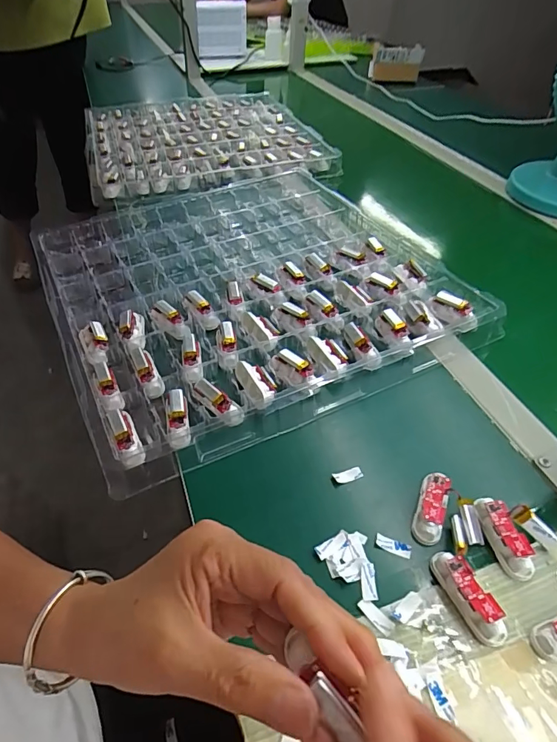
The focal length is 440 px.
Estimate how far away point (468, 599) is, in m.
0.303
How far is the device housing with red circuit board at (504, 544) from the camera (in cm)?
34.0
